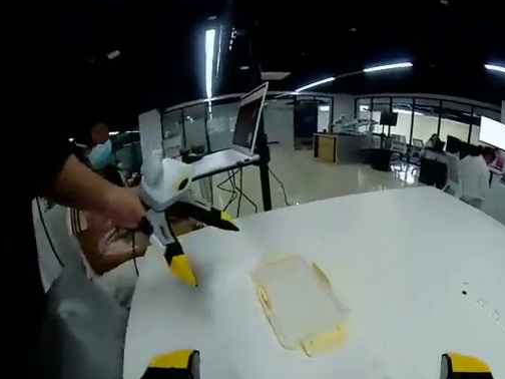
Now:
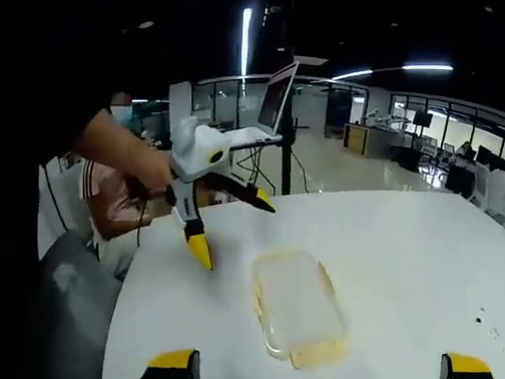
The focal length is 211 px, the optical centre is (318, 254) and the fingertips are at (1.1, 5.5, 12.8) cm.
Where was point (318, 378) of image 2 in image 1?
[328, 362]
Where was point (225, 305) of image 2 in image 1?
[234, 311]
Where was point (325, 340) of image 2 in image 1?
[329, 328]
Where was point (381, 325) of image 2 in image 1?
[376, 309]
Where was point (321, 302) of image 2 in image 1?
[319, 296]
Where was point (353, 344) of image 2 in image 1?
[354, 328]
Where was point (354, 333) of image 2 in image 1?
[353, 319]
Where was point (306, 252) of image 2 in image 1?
[299, 256]
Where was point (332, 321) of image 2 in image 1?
[332, 311]
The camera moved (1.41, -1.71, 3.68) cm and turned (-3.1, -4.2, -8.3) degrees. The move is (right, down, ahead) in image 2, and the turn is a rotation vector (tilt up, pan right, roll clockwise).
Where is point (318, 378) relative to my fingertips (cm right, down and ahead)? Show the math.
In image 1: (328, 362)
Lens distortion: too large to triangulate
Estimated depth ≈ 20.3 cm
Right of the camera ≈ 0.0 cm
Down from the camera ≈ 13.6 cm
From the fingertips = (right, down, depth) − fingertips = (0.0, 13.6, 20.3) − (1.1, 5.5, 12.8) = (-1.1, 8.1, 7.5) cm
Between the fingers? no
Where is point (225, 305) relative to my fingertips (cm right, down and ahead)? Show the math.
In image 1: (234, 311)
Lens distortion: small
Corrected for the turn = (234, 311) rotated by (3.1, 4.2, 8.3) degrees = (246, 287)
Disparity in x = 246 − 225 = 21 px
Pixels from centre = 246 − 318 = -72 px
Depth = (focal length × move right − pixels from centre × move ahead) ÷ disparity = (211 × 1.41 − (-72) × 3.68) ÷ 21 = (297.51 − (-264.96)) ÷ 21 = 562.47 ÷ 21 = 26.8 cm
Right of the camera ≈ -12.8 cm
Down from the camera ≈ 7.1 cm
From the fingertips = (right, down, depth) − fingertips = (-12.8, 7.1, 26.8) − (1.1, 5.5, 12.8) = (-13.9, 1.6, 14.0) cm
Between the fingers? no
